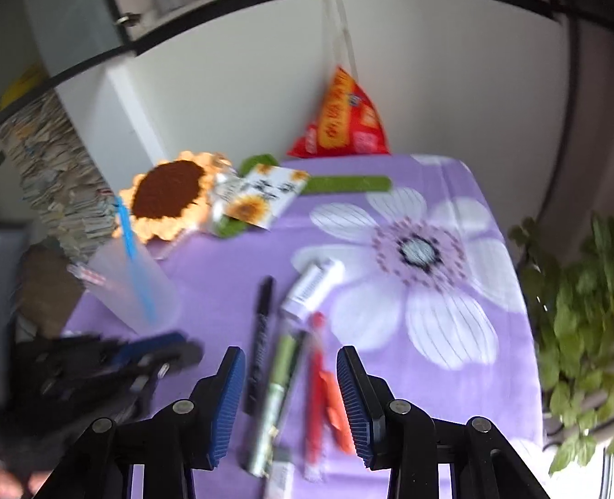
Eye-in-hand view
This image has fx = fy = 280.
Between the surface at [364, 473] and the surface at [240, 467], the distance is 3.7 in.
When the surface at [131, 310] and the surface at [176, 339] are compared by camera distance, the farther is the surface at [131, 310].
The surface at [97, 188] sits 33.9 in from the camera.
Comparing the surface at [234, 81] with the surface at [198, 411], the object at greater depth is the surface at [234, 81].
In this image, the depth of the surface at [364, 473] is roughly 5.8 in.
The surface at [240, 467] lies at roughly 6.3 in from the camera.
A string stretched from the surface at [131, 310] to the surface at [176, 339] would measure 4.0 in.
